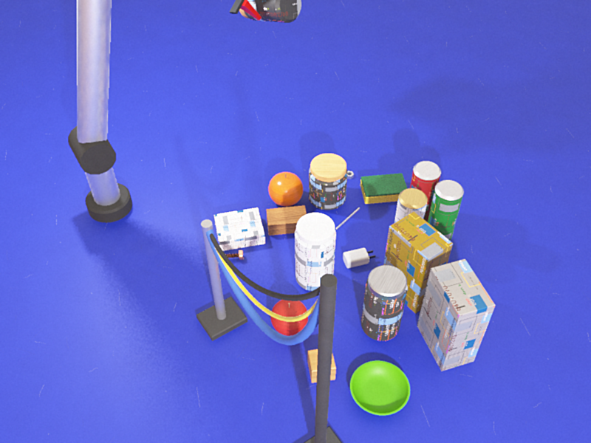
is the camera less than 2000 mm away from point x=311, y=363 yes
is the camera less than 2400 mm away from the can at pixel x=445, y=207 yes
is the camera less than 2000 mm away from the jar at pixel x=314, y=249 yes
is the camera less than 600 mm away from the block at pixel x=284, y=219 no
is the camera less than 720 mm away from the bowl at pixel x=380, y=387 no
